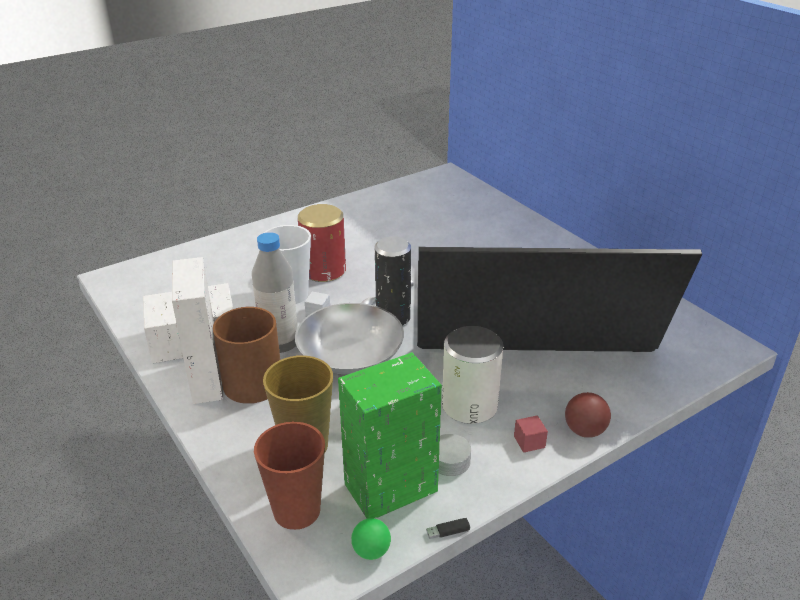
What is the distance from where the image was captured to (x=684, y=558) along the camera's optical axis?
57.34 inches

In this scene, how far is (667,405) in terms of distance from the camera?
3.438 feet

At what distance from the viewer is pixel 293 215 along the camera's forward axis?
148.1 centimetres

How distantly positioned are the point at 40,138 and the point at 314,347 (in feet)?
10.55

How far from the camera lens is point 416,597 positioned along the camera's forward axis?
5.655 ft

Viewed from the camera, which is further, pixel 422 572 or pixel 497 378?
pixel 497 378

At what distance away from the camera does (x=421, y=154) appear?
362.6 cm

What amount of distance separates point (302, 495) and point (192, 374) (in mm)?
269

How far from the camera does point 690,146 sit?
3.767 ft

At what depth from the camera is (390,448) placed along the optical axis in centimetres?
84.2

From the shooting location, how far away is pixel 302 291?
1.24 meters

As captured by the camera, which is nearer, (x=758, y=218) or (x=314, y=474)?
(x=314, y=474)

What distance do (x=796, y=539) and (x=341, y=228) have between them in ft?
4.48

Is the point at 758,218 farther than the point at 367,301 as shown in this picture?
No

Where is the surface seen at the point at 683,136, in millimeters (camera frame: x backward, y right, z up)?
(-1153, 416, 240)

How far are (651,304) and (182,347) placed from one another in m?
0.62

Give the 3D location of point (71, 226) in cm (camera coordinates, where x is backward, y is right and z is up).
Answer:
(-308.0, -129.0, 28.9)
